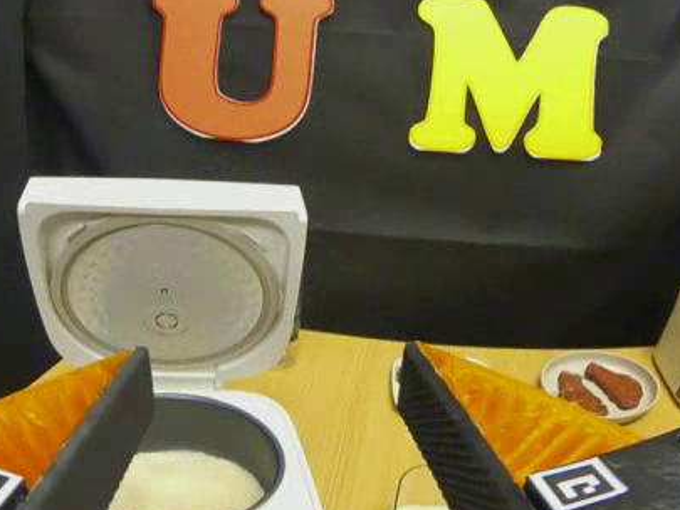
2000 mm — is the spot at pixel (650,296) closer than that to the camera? yep
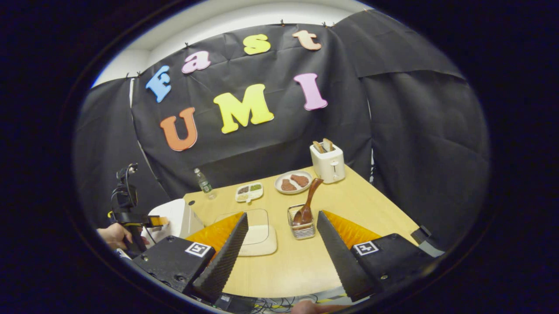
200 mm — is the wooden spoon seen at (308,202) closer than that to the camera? nope
